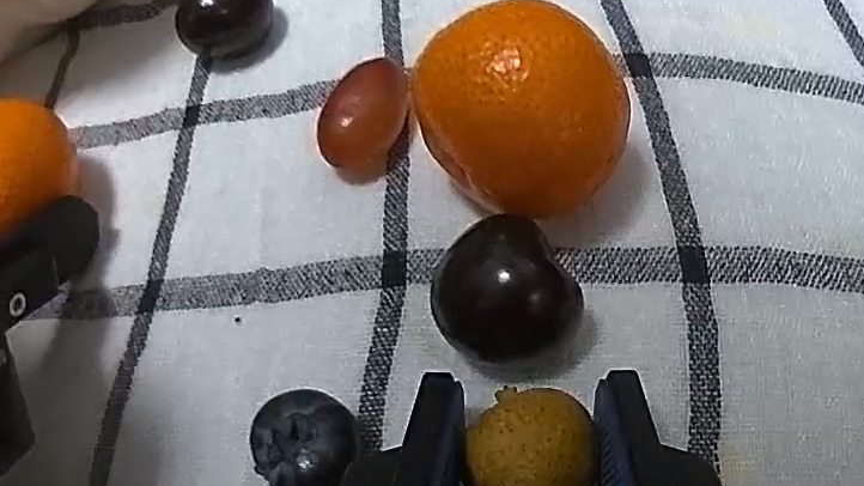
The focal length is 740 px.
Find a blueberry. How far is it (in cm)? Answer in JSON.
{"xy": [304, 444], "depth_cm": 12.1}
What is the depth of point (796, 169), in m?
0.153
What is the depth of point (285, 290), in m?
0.153
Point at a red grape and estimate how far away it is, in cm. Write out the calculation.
Pixel: (364, 113)
Edge pixels: (337, 167), (393, 61)
Apparent size = sqrt((393 - 337)^2 + (167 - 61)^2) = 120 px
True size: about 2.8 cm
Depth = focal length * true size / apparent size = 740 * 2.8 / 120 = 17.3 cm
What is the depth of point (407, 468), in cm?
8.9
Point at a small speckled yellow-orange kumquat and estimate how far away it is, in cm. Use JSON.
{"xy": [529, 454], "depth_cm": 10.7}
